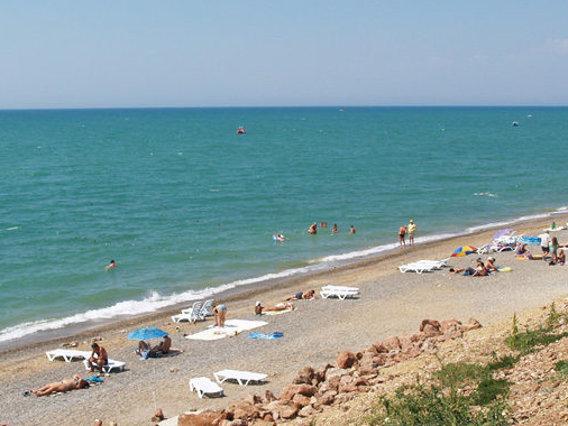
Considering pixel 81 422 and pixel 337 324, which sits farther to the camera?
pixel 337 324

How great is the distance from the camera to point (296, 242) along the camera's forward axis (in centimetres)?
4360

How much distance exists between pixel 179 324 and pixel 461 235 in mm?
23467

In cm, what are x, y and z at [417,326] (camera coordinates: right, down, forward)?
(457, 392, 2368)

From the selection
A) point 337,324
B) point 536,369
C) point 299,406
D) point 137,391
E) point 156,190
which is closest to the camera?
point 536,369

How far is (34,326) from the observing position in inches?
1114

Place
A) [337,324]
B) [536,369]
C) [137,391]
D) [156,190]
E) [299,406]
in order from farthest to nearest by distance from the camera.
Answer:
[156,190]
[337,324]
[137,391]
[299,406]
[536,369]

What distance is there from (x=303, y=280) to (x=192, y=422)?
19.4 meters

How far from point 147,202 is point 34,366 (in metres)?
36.8

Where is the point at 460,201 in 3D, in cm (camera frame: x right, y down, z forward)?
(1496, -97, 5885)

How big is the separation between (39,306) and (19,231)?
680 inches

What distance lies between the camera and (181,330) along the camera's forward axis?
1022 inches

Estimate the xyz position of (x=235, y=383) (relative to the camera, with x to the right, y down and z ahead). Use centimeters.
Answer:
(-137, 481, 1922)

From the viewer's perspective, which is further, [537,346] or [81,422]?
[81,422]

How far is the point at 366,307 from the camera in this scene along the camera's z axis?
27233 mm

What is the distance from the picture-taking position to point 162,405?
710 inches

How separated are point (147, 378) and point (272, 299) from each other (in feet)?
34.9

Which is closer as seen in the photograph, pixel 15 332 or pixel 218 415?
pixel 218 415

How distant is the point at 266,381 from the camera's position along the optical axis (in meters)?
19.2

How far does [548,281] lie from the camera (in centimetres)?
2846

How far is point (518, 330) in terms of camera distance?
14.7 metres

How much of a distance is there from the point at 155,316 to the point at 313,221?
2276cm

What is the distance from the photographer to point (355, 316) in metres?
25.9
